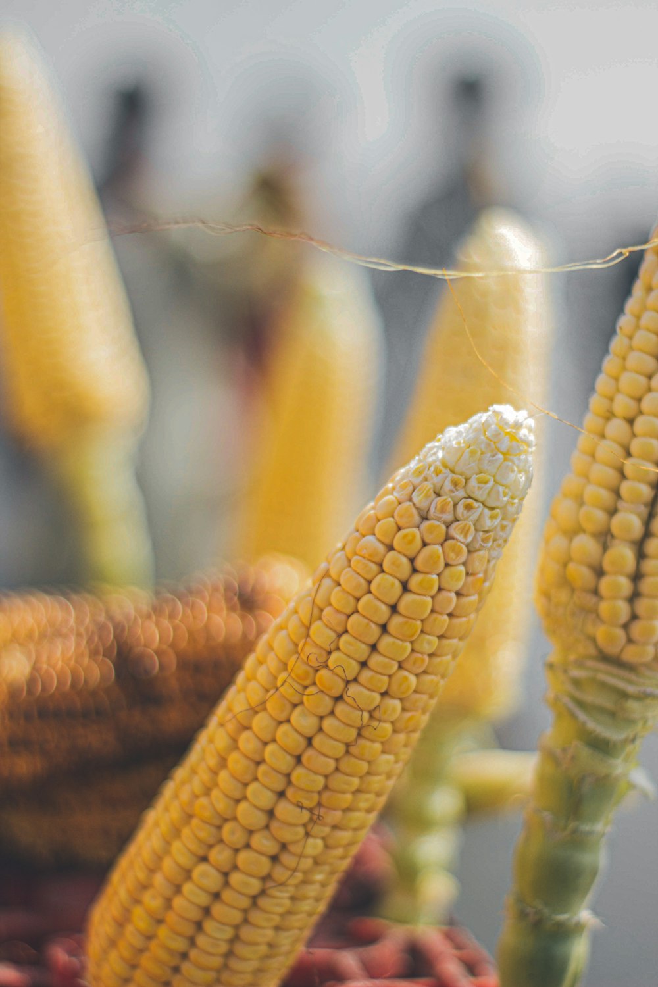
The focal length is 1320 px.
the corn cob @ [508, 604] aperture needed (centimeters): 5.6
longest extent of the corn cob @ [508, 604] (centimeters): 25.0
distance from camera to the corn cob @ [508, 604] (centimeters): 46.0
